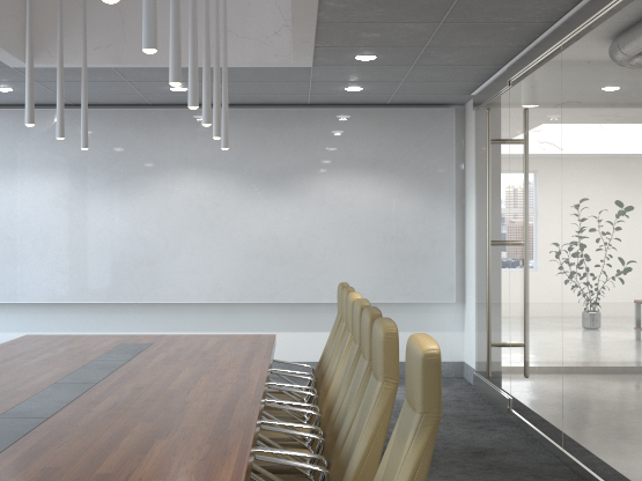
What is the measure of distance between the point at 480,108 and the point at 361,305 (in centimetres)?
635

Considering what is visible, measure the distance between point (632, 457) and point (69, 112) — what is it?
873cm

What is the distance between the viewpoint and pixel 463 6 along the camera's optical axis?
7.66 metres

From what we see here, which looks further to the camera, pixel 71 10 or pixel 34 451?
pixel 71 10

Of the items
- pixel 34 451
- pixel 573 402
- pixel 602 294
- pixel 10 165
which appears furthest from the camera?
pixel 10 165

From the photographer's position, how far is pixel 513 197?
33.2ft

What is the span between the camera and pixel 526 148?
952cm

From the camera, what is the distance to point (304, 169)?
1301cm

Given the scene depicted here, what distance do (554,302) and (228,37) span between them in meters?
4.06

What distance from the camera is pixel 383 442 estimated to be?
439 centimetres

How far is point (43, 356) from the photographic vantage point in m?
7.61

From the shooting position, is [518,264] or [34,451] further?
[518,264]

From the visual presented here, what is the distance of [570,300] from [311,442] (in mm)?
2656

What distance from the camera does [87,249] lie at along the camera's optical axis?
12.9 m

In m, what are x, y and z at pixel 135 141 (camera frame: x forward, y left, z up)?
(12.96, 2.35, 1.26)

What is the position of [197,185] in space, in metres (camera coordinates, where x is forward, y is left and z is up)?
(12.98, 1.57, 0.70)

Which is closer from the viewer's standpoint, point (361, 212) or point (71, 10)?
point (71, 10)

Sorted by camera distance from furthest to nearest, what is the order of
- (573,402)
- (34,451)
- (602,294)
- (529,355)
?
(529,355), (573,402), (602,294), (34,451)

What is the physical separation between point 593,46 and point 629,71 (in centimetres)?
84

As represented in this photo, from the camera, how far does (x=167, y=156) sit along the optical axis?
13.0m

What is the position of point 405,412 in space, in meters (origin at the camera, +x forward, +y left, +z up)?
(3.91, -0.32, -0.65)

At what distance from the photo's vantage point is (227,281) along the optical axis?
13.0m

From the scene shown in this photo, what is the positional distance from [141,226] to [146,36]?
846 cm
